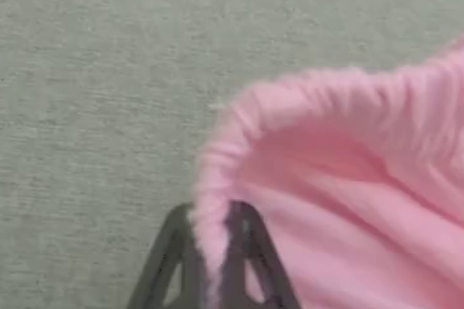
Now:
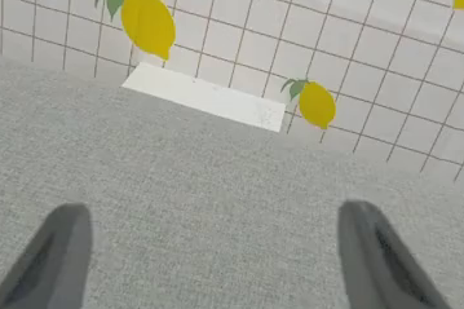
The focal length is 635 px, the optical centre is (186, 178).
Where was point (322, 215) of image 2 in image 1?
[99, 42]
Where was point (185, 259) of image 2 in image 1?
out of view
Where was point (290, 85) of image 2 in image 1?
out of view
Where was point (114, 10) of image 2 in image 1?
out of view
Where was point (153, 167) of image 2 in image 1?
out of view
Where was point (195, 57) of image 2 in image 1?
out of view
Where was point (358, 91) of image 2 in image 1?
out of view
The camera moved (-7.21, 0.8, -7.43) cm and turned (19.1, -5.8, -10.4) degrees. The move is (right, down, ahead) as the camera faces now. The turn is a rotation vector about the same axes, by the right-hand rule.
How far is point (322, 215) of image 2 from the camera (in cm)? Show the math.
Same point in image 1: (99, 42)
Lens distortion: small
Without the rotation = (99, 42) rotated by (-19.1, 5.8, 10.4) degrees = (171, 248)
Disparity in x = 171 - 322 = -151 px
Pixels from centre = 171 - 186 = -15 px
Depth = (focal length * move right - pixels from centre * move ahead) / disparity = (635 * (-7.21) - (-15) * (-7.43)) / (-151) = (-4578.35 - 111.45) / (-151) = -4689.8 / (-151) = 31.1 cm
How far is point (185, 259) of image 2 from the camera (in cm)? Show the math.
Same point in image 1: out of view, so can't triangulate
Depth by eye ≈ 26.1 cm
